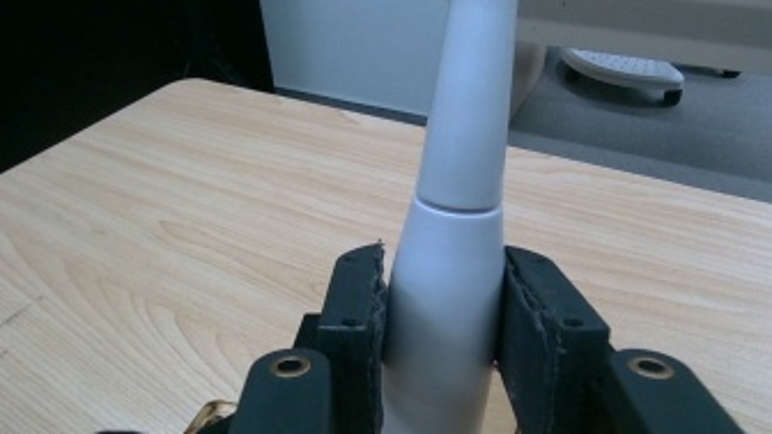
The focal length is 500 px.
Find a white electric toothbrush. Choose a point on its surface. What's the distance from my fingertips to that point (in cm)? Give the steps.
Where the fingertips would meet: at (436, 283), depth: about 11.2 cm
White electric toothbrush: at (446, 276), depth: about 8.8 cm
Forward = object depth - fingertip depth = 8.8 - 11.2 = -2.4 cm
Right of the fingertips: about 0.0 cm
Down from the fingertips: about -0.3 cm
Total distance = sqrt(forward^2 + right^2 + down^2) = sqrt((-2.4)^2 + 0.0^2 + (-0.3)^2) = 2.4 cm
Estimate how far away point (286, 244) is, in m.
0.31
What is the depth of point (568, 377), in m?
0.07
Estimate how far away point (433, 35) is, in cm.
133.5
